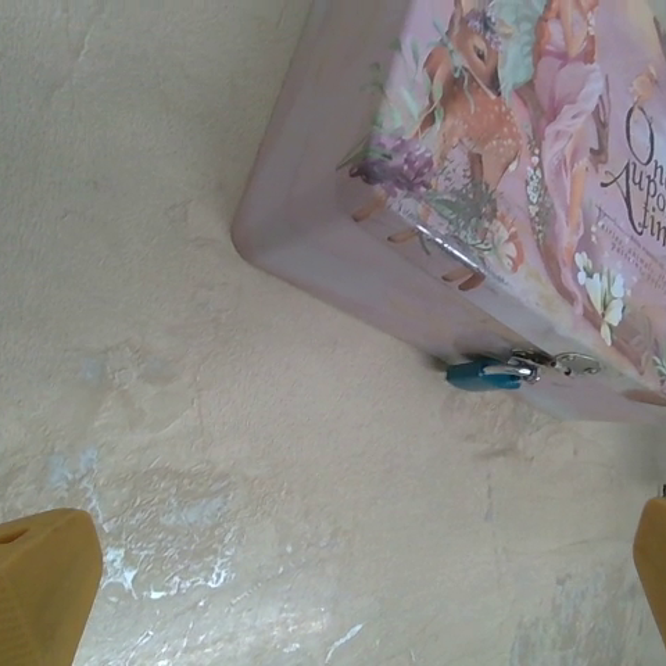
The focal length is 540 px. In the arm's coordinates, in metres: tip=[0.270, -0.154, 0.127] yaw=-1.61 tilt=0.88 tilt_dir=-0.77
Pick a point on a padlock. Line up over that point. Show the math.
Padlock: at (483, 372)
Where the gripper would land: (148, 471)
Gap right in the image ≈ 0.130 m
Gap up in the image ≈ 0.038 m
Image right, in the arm's axes = (cos(yaw), sin(yaw)) = (cos(-1.61), sin(-1.61)) = (-0.039, -0.999)
Image up, in the arm's axes = (-sin(yaw), cos(yaw)) = (0.999, -0.039)
Move = gap right × image right + gap up × image up = 0.130 × (-0.039, -0.999) + 0.038 × (0.999, -0.039) = (0.033, -0.131) m
Target = tip + move = (0.270, -0.154) + (0.033, -0.131) = (0.303, -0.285) m
Length of the move = √(0.033² + (-0.131)²) = 0.135 m
Lined up already (within 0.02 m)? 0.135 ≥ 0.02, so no
